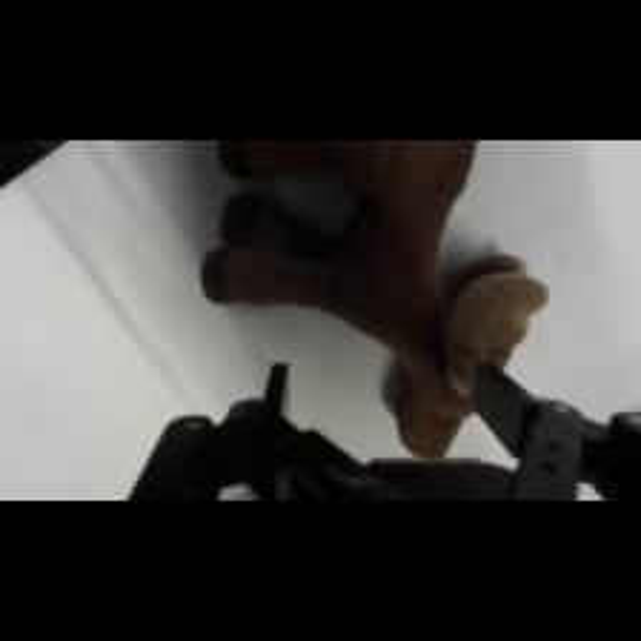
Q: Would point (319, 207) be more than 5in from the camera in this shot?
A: yes
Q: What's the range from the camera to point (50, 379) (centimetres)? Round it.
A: approx. 22cm
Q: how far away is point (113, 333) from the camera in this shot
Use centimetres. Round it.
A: approx. 22cm
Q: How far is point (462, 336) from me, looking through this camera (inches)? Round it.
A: approx. 7in
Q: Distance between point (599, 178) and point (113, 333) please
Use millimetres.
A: approx. 305mm
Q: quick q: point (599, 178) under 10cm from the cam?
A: no
